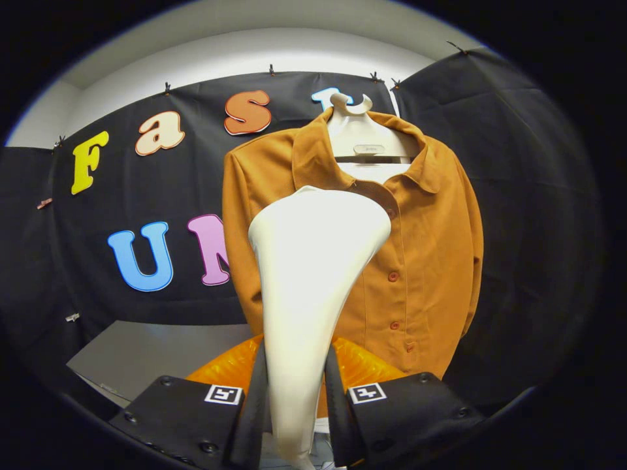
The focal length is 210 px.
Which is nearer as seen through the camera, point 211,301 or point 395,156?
point 395,156

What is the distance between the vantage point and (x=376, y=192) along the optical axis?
0.914 feet

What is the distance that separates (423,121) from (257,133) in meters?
0.778

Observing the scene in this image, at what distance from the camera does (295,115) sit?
0.785m

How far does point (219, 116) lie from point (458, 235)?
3.060 feet

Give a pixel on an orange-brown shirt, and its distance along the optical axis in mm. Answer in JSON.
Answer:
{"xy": [429, 262], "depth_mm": 300}

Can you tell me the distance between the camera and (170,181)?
67.6 cm

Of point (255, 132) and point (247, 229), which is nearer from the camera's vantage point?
point (247, 229)

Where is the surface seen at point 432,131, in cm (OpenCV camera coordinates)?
(55.7, -55.0, 76.3)

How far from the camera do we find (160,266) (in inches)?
27.44

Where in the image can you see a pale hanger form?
(360,141)

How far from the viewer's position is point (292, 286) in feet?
0.372

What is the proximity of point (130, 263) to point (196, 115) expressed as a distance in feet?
2.542

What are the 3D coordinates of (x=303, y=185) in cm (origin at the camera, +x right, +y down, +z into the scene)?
(-1.2, -7.4, 26.9)

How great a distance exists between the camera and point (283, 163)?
27.7 centimetres

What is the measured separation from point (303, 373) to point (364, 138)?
33.6cm

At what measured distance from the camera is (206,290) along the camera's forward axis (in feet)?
2.496

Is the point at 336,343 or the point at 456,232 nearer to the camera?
the point at 336,343

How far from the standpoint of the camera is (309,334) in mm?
103

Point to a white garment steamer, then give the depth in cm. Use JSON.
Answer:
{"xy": [311, 281], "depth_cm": 11.4}
